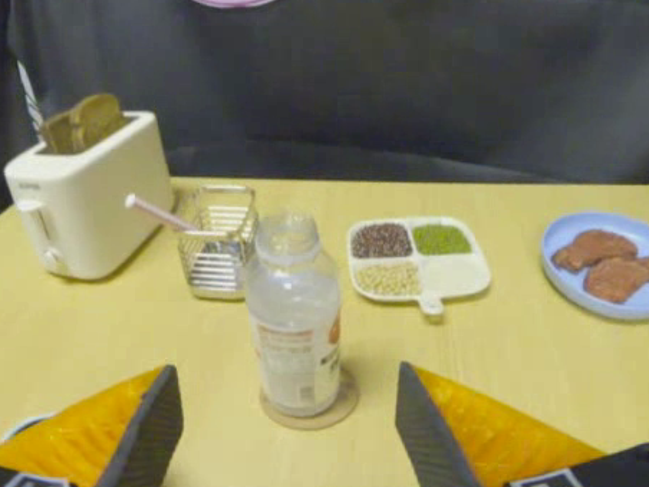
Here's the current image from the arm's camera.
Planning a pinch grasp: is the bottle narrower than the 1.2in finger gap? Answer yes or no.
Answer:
no
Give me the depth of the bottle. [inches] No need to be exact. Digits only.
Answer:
11
